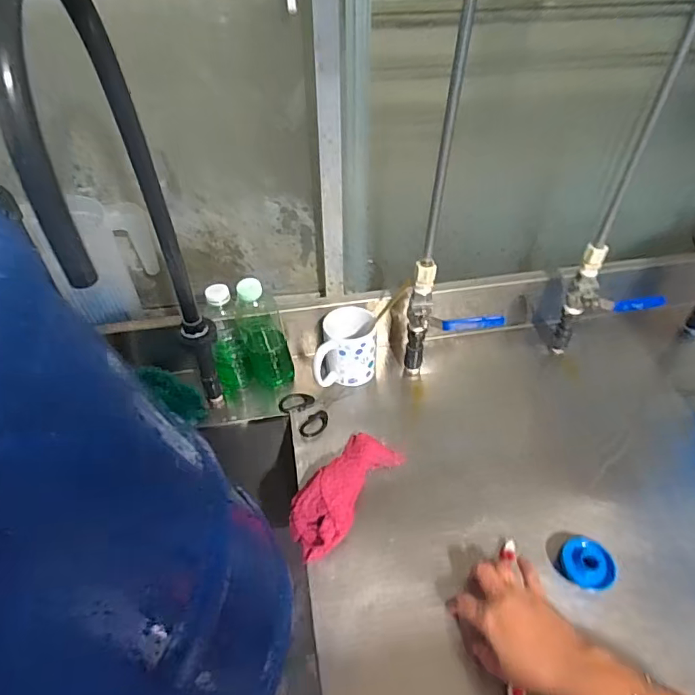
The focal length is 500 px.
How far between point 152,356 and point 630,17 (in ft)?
3.158

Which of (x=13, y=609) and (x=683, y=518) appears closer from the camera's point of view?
(x=13, y=609)

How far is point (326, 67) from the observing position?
2.022 ft

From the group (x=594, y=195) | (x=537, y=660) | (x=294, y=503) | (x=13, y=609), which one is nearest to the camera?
(x=13, y=609)

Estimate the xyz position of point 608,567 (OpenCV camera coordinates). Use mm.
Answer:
(292, 246, 558)

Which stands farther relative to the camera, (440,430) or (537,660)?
(440,430)

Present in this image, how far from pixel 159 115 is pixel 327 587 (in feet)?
2.090

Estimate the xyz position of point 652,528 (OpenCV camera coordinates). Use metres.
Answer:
(0.386, 0.229, 0.630)

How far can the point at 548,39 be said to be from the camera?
0.837m

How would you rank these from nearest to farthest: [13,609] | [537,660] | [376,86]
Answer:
[13,609] < [537,660] < [376,86]

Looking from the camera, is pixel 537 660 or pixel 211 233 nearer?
pixel 537 660

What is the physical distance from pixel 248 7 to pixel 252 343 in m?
0.425

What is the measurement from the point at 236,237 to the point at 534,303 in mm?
509

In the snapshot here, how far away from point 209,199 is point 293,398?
12.96 inches

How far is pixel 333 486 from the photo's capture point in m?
0.616

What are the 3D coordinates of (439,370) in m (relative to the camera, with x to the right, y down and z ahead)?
(0.154, 0.039, 0.837)

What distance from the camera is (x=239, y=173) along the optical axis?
0.736 m

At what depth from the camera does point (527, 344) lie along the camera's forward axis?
849 millimetres

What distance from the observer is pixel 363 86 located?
0.665 m

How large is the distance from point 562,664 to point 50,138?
2.683 feet

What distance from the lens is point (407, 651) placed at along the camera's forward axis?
0.546 meters

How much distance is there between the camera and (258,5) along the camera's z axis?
0.609m

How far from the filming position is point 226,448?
73.2 cm
